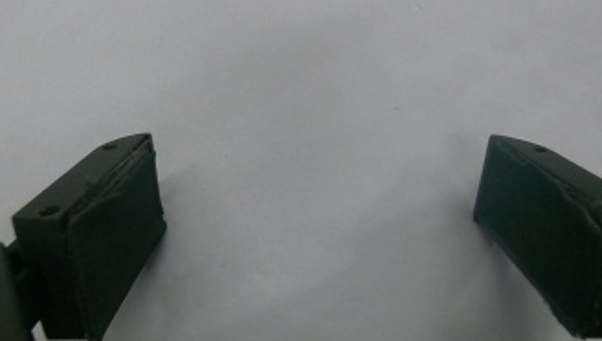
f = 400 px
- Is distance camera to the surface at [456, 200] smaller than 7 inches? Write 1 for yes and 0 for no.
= 1
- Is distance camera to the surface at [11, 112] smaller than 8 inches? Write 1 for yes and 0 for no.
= 1
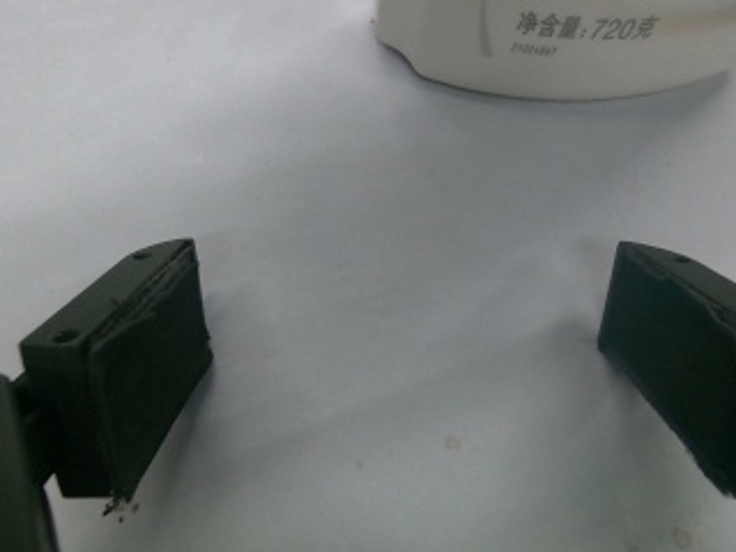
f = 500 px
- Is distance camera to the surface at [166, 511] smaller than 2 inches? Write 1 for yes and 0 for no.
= 0
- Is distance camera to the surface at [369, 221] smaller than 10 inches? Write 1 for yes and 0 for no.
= 1
